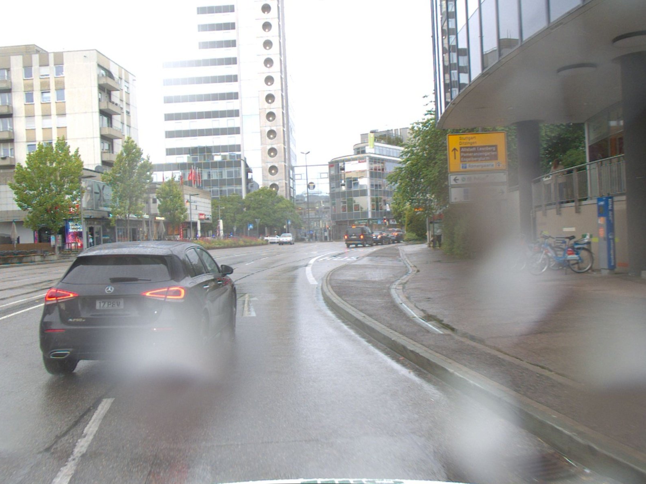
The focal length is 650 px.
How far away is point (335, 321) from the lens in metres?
11.2

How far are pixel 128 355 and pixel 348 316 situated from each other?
586 cm

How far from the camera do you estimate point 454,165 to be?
2784 cm

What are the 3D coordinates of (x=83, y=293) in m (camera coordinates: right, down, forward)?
(-2.34, 0.48, 6.36)

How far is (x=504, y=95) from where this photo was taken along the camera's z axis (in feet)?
63.0

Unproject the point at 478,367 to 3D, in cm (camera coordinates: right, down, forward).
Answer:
(158, 122, 664)

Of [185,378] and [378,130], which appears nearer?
[185,378]

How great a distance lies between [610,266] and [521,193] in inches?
455

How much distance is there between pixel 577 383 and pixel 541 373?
38cm

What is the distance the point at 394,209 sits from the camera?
28.3 metres

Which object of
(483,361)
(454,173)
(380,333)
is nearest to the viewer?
(483,361)

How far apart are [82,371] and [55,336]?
0.42m

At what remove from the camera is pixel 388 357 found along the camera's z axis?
26.3 feet

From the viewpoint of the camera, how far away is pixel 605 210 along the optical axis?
53.6 ft

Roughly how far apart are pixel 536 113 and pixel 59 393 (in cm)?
1978

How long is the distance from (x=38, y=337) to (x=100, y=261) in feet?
2.95

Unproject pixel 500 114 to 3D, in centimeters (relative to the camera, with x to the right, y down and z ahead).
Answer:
(608, -416, 2232)

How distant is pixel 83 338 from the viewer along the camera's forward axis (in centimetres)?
628

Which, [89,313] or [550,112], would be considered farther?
[550,112]

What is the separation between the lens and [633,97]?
15.3m

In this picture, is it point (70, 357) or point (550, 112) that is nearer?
point (70, 357)

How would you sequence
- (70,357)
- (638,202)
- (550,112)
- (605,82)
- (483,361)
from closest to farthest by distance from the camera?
1. (70,357)
2. (483,361)
3. (638,202)
4. (605,82)
5. (550,112)

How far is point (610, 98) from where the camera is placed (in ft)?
67.1
